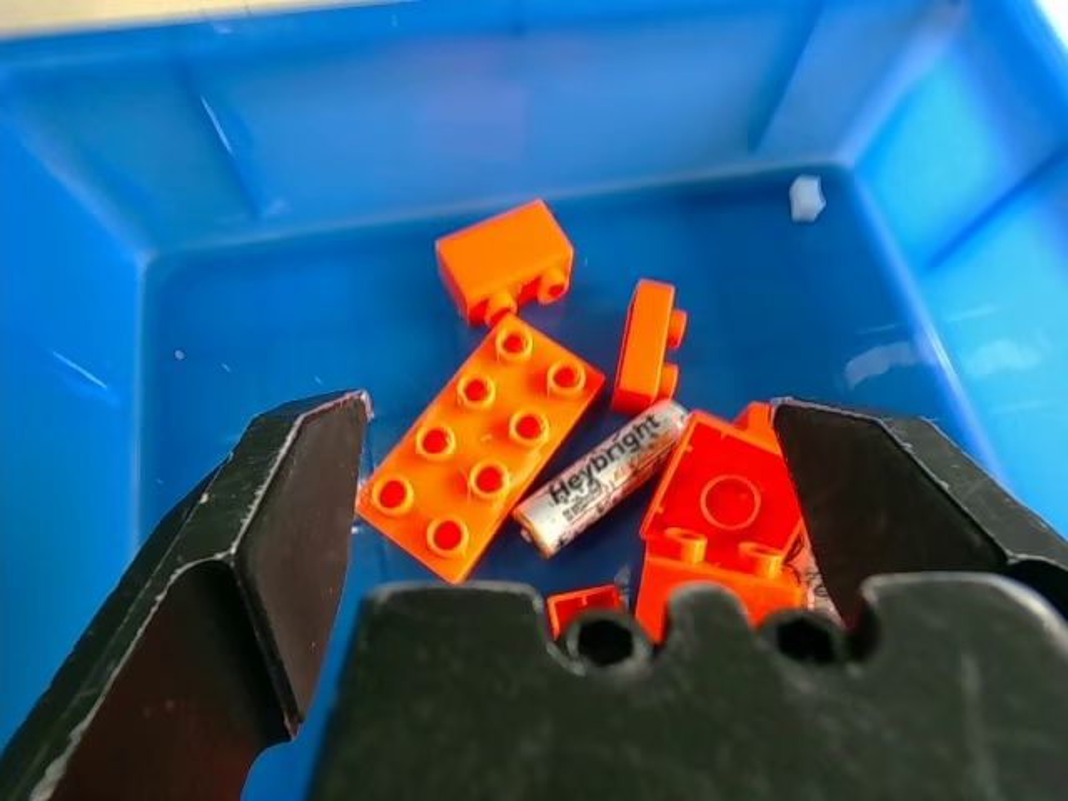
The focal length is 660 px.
Width across the slim silver battery near (x=579, y=496), please. [cm]
Answer: approx. 1.3 centimeters
What distance separates the slim silver battery near (x=579, y=496) from the camera in cm?
Answer: approx. 15.0 centimeters
Along its longest axis, how long is the slim silver battery near (x=579, y=496) in cm?
Answer: approx. 4.9 centimeters
